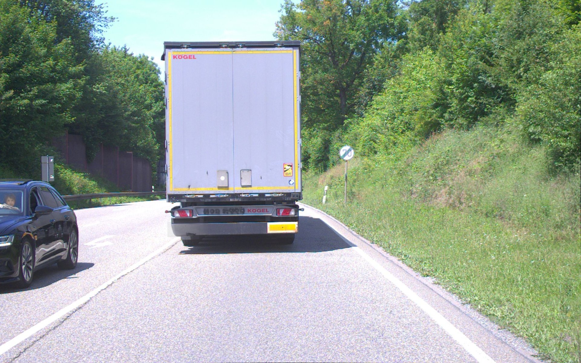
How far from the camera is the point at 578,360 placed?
7.67 metres

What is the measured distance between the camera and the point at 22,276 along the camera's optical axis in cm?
1334

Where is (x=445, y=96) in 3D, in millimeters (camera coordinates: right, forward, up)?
(5991, 39564, 3101)

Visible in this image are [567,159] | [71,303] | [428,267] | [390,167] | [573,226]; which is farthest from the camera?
[390,167]

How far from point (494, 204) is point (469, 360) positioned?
16.2 m

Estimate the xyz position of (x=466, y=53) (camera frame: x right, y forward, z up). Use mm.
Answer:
(5809, 33914, 4022)

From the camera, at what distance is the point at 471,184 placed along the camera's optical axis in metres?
26.9

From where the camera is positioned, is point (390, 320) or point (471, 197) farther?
point (471, 197)

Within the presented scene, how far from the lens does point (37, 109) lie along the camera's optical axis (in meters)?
57.3

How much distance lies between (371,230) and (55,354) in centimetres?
1773

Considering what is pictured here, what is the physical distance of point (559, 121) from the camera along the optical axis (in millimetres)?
22107

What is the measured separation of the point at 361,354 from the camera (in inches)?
328

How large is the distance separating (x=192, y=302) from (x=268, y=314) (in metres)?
1.39

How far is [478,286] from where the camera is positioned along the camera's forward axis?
12.6m

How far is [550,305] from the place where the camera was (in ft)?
36.6

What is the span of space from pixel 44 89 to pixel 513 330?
49043mm

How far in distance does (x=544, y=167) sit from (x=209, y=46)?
8.91m

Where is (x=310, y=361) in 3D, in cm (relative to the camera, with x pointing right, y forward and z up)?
(17, 797, -141)

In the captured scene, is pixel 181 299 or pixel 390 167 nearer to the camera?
pixel 181 299

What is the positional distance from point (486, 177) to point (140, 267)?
1166cm

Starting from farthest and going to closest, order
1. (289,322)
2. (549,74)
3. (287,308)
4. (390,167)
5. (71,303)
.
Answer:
(390,167) > (549,74) > (71,303) > (287,308) > (289,322)

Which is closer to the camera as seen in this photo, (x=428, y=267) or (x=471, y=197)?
(x=428, y=267)

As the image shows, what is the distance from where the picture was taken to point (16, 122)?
54.5m
